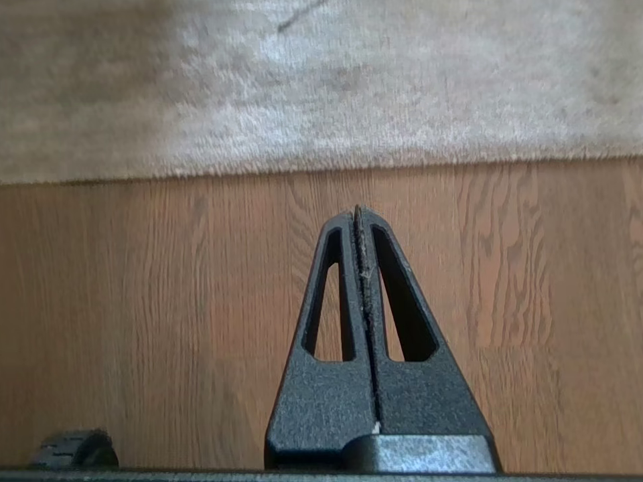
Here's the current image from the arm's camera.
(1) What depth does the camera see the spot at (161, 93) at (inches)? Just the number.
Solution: 26.1
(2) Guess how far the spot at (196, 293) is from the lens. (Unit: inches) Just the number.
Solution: 24.9
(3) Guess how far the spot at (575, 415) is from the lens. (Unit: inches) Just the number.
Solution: 23.5
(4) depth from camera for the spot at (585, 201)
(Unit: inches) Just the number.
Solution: 25.2
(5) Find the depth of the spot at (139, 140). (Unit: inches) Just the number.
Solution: 25.7
